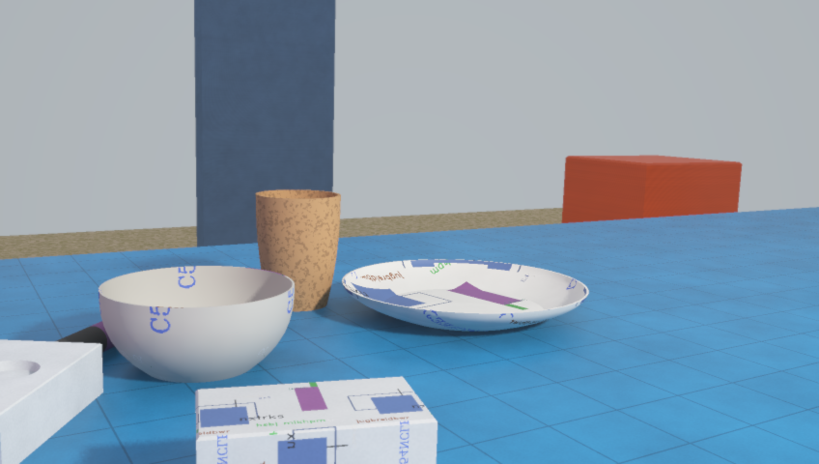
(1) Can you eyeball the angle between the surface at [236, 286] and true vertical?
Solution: Around 8 deg
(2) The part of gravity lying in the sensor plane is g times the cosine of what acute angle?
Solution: Around 9 deg
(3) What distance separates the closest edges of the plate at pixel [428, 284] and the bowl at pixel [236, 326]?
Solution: Around 57 millimetres
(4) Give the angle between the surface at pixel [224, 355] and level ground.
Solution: Around 61 deg
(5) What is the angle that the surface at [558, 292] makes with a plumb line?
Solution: Around 60 deg
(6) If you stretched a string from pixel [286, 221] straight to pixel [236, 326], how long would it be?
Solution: Around 134 millimetres
